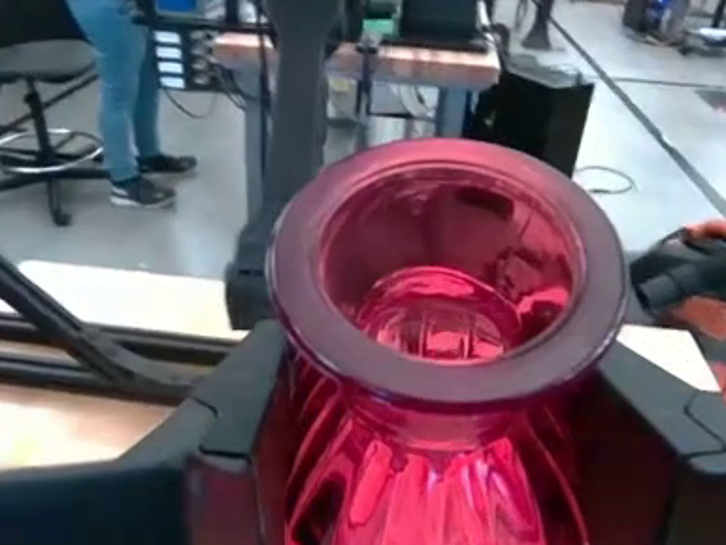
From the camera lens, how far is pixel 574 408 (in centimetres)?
9.3

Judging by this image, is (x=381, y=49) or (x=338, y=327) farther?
(x=381, y=49)

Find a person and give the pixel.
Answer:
(125, 38)

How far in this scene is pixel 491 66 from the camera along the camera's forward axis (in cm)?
158.7

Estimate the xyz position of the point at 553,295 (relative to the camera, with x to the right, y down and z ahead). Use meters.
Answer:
(0.028, 0.003, 0.090)

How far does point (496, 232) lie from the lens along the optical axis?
0.098m

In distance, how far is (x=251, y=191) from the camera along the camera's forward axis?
1.894 meters

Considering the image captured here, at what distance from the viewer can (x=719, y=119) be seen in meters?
3.902

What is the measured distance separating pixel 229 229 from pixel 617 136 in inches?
94.87

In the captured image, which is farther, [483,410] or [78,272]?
[78,272]

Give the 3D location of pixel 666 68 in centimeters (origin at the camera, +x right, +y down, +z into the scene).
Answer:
(236.2, -158.5, 470.0)

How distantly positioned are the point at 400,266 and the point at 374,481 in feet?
0.116

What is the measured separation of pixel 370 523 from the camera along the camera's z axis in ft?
0.285

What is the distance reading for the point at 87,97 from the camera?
11.610ft

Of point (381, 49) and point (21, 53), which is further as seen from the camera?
point (21, 53)

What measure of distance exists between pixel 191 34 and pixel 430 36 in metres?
0.691

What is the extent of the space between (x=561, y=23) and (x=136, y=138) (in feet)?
14.739

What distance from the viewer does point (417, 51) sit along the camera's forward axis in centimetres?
164.5
